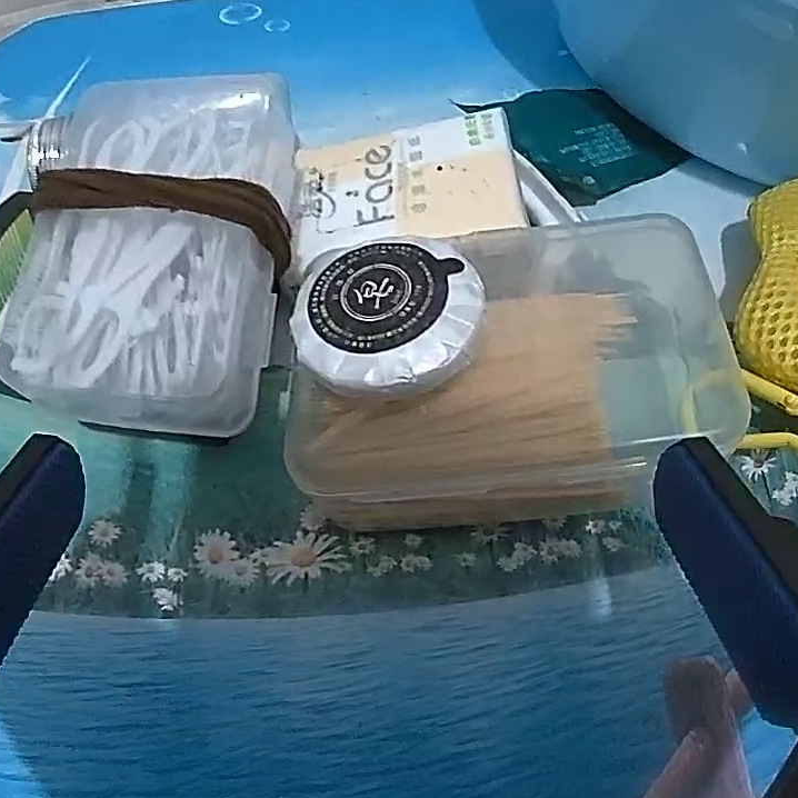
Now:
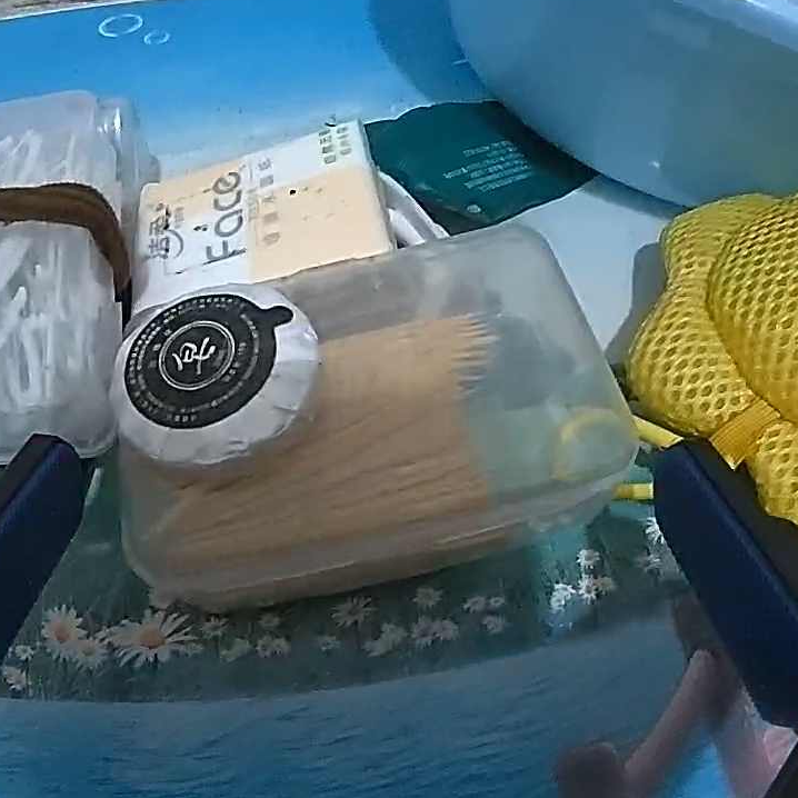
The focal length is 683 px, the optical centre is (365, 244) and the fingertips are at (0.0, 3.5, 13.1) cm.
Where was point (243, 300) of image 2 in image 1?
[420, 250]
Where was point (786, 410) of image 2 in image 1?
out of view
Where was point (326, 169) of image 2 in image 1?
[471, 150]
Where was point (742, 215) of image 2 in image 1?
out of view
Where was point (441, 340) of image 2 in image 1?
[587, 307]
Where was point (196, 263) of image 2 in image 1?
[347, 225]
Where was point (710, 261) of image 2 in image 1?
out of view
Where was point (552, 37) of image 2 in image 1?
[654, 29]
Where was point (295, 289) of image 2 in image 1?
[465, 247]
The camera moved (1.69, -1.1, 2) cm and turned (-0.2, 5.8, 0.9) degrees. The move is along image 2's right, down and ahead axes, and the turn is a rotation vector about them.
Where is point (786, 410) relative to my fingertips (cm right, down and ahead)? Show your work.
Match in image 1: out of view, so can't triangulate
Depth: about 12.4 cm
Right of the camera: about 9.1 cm
Down from the camera: about 3.6 cm
From the fingertips = (right, down, depth) - fingertips = (9.1, 3.6, 12.4) - (0.0, 3.5, 13.1) = (9.1, 0.1, -0.7) cm
Between the fingers? no
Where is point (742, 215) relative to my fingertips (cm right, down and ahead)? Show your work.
Match in image 1: out of view, so can't triangulate
Depth: about 16.3 cm
Right of the camera: about 10.1 cm
Down from the camera: about -0.8 cm
From the fingertips = (right, down, depth) - fingertips = (10.1, -0.8, 16.3) - (0.0, 3.5, 13.1) = (10.1, -4.3, 3.2) cm
Between the fingers? no
